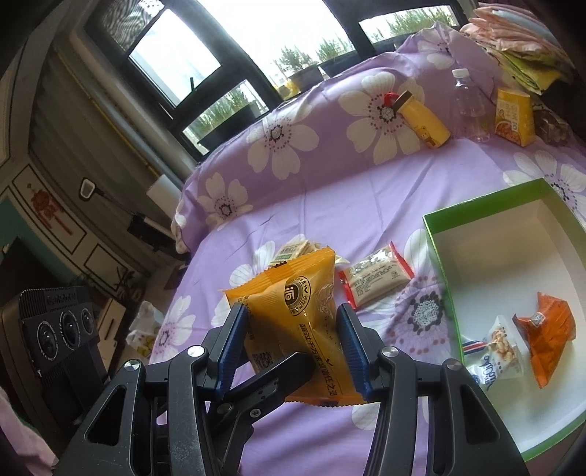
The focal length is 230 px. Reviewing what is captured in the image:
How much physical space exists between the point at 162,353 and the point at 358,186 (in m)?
0.61

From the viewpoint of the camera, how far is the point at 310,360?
0.333 feet

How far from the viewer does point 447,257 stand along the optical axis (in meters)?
0.24

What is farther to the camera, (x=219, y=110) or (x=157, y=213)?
(x=157, y=213)

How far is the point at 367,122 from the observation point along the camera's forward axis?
459 mm

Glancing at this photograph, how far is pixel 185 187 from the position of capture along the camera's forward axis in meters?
0.81

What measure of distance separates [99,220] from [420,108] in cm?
256.5

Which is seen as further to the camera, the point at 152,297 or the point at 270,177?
the point at 152,297

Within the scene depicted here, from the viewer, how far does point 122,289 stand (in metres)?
1.90

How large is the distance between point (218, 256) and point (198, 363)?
1.802 ft

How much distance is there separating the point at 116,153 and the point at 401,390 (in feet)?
5.55

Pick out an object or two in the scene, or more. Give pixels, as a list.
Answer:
- orange wrapper (549,322)
- green box (436,256)
- white peanut bag (498,348)

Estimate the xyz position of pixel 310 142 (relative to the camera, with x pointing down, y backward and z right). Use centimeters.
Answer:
(-27.7, -53.8, 4.9)

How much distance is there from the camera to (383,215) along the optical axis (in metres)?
0.36

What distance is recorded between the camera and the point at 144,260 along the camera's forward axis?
2.08 metres

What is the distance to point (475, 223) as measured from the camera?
211mm

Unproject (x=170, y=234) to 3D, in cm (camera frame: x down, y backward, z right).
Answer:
(-10.5, -138.3, -82.3)

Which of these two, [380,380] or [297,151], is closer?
[380,380]
